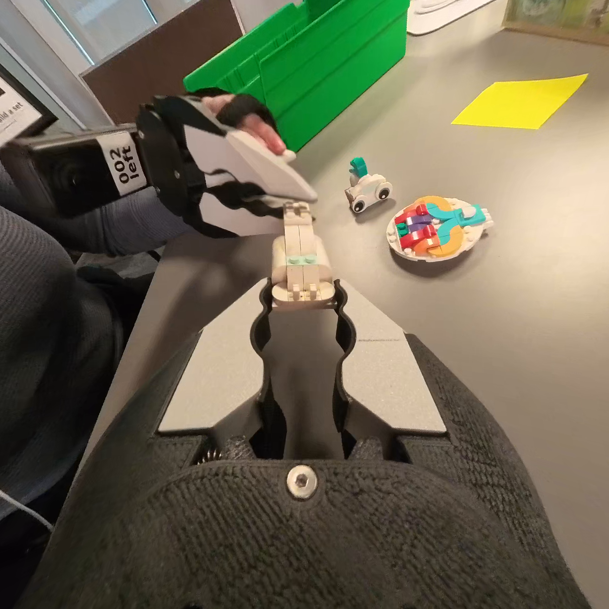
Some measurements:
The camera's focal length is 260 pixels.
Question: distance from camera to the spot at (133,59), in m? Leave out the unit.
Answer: 2.151

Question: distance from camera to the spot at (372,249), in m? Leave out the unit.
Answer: 0.211

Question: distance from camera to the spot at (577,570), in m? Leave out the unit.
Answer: 0.093

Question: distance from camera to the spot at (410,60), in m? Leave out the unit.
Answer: 0.387

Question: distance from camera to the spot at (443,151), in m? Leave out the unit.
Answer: 0.246

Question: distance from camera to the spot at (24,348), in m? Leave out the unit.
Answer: 0.235

